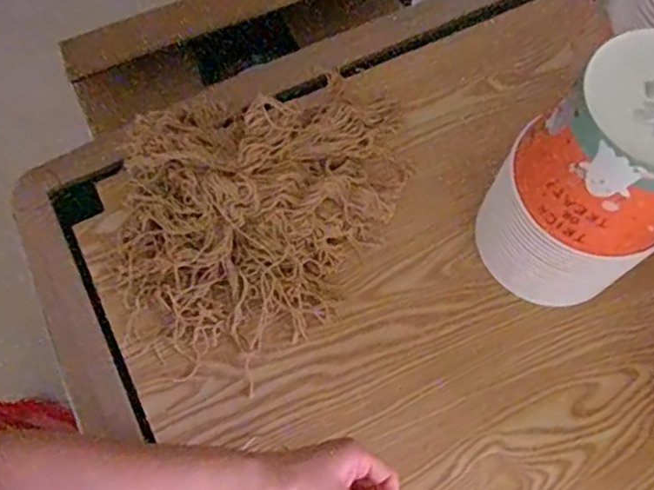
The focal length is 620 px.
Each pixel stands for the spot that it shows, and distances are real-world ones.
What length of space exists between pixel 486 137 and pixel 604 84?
0.977 feet

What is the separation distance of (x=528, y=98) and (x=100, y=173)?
0.541m

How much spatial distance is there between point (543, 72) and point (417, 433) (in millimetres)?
492

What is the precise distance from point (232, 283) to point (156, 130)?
0.201 meters

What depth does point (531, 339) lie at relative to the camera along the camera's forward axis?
2.211ft

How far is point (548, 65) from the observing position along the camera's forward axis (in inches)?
32.15

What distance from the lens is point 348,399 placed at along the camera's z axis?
0.650 meters

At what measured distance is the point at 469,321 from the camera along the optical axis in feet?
2.237

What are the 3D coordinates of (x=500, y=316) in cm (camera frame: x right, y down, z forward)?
(18.9, 7.8, 68.2)

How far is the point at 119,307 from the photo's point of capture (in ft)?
2.214

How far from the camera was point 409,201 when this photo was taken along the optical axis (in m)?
0.724

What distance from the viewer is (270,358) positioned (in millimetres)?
661

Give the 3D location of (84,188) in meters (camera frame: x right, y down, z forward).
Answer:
(-0.289, -0.067, 0.735)

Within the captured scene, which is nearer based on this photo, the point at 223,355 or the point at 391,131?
the point at 223,355

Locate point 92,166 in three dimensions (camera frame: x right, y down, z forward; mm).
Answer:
(-281, -94, 738)

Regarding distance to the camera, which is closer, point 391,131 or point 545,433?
point 545,433

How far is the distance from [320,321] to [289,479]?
0.245 meters

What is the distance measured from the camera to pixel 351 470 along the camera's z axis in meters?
0.464

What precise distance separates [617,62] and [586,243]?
15.5 cm

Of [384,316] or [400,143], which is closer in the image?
[384,316]

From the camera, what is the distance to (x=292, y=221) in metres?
0.675
